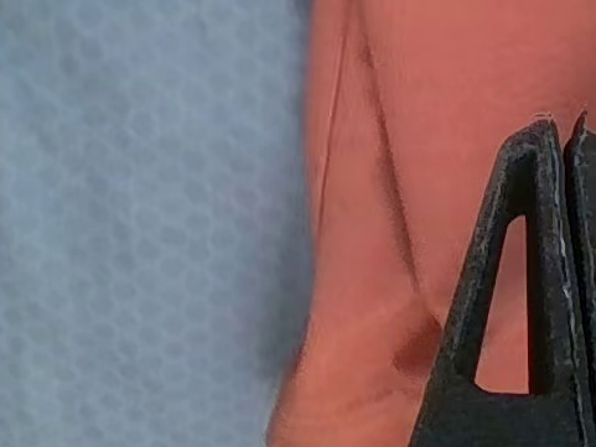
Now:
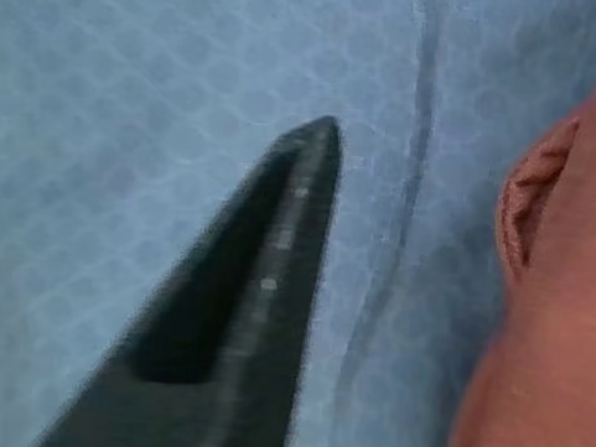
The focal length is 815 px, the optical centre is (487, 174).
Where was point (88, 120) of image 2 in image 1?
out of view
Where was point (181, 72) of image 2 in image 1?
out of view
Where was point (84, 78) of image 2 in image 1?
out of view
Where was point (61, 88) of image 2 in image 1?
out of view
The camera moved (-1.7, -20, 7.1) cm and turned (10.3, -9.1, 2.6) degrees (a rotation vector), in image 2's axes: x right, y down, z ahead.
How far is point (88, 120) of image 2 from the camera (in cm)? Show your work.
Match in image 1: out of view, so can't triangulate
Estimated depth ≈ 18.4 cm
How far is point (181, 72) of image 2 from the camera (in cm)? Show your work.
Match in image 1: out of view, so can't triangulate
Estimated depth ≈ 18.3 cm
